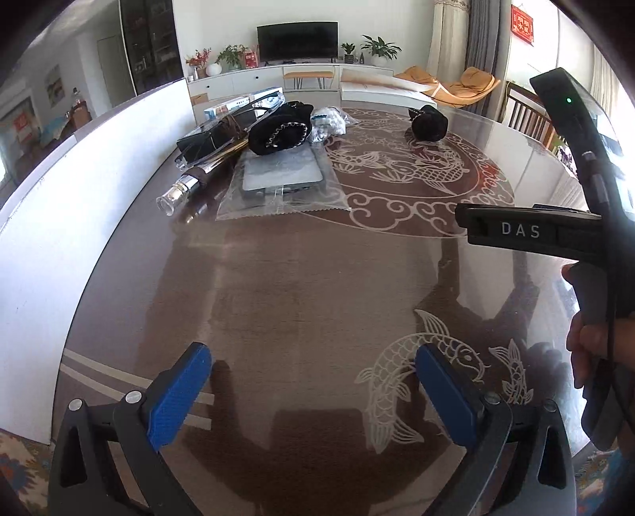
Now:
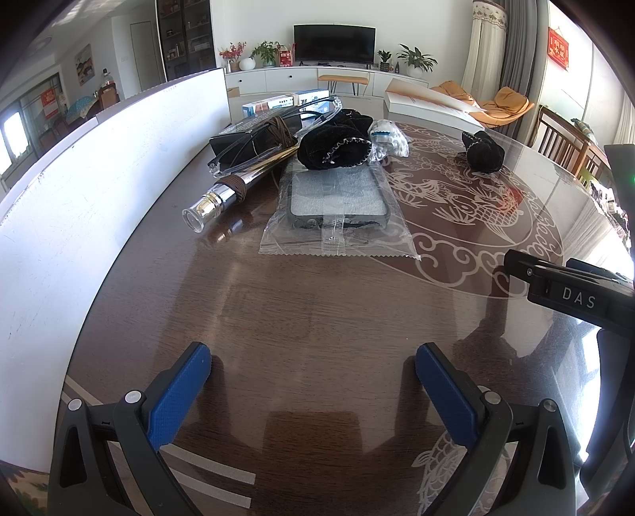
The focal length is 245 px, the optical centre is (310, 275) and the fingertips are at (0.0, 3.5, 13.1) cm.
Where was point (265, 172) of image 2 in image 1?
[223, 162]
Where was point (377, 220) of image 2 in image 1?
[313, 186]
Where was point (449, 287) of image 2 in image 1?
[381, 231]
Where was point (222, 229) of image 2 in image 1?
[190, 212]
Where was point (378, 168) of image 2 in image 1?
[320, 146]
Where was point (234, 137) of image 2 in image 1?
[197, 137]
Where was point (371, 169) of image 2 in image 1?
[312, 148]
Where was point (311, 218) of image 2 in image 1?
[258, 191]
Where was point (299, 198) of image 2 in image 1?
[248, 177]
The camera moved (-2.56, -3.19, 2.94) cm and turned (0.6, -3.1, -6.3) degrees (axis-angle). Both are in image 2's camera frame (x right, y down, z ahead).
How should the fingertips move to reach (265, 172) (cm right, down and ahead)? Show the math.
Same point in image 1: (223, 162)
Lens distortion: too large to triangulate
Depth by eye: about 19.3 cm
Right of the camera: about -3.8 cm
Down from the camera: about -8.8 cm
From the fingertips = (right, down, depth) - fingertips = (-3.8, -8.8, 19.3) - (0.0, 3.5, 13.1) = (-3.8, -12.3, 6.2) cm
Is that point where the fingertips would close? no
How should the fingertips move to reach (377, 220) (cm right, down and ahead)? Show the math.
Same point in image 1: (313, 186)
Lens distortion: small
Without the rotation = (313, 186) rotated by (-0.6, 3.1, 6.3) degrees = (336, 190)
Parallax in x = 336 - 377 = -41 px
Pixels from centre = 336 - 310 = 26 px
Depth = (focal length * move right - pixels from centre * move ahead) / parallax = (245 * (-2.56) - 26 * 2.94) / (-41) = (-627.2 - 76.44) / (-41) = -703.64 / (-41) = 17.2 cm
Right of the camera: about 4.9 cm
Down from the camera: about -4.0 cm
From the fingertips = (right, down, depth) - fingertips = (4.9, -4.0, 17.2) - (0.0, 3.5, 13.1) = (4.9, -7.5, 4.1) cm
Is that point where the fingertips would close? no
